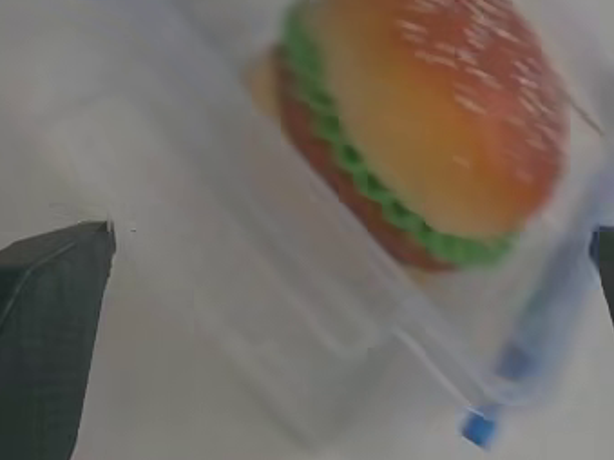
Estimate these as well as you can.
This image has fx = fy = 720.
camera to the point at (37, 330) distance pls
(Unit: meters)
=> 0.075m
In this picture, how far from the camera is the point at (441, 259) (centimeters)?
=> 20.2cm
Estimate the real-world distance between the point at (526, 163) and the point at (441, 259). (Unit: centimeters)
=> 3.6cm
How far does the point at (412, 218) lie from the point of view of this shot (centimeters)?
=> 19.6cm
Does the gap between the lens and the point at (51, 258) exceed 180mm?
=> no
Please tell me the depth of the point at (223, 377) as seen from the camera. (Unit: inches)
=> 6.7in
